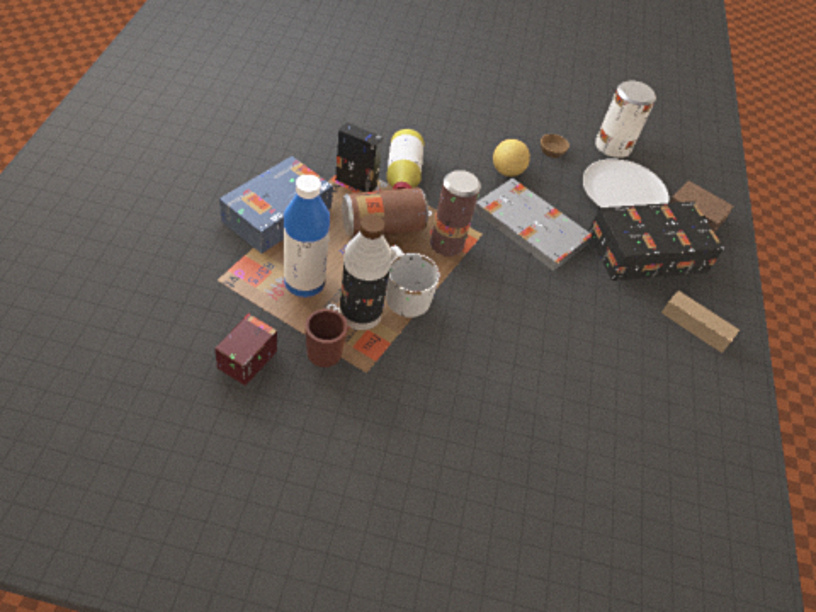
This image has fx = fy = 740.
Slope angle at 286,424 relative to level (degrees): 0°
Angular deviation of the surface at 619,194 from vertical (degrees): 90°
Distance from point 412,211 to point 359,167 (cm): 12.7cm
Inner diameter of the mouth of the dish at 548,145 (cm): 4.6cm
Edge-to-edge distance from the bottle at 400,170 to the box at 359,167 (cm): 1.3cm
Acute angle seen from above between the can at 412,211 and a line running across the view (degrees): 14°
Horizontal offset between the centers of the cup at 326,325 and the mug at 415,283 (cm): 15.6cm
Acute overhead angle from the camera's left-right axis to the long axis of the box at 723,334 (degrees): 41°
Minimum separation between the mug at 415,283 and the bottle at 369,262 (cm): 0.9cm
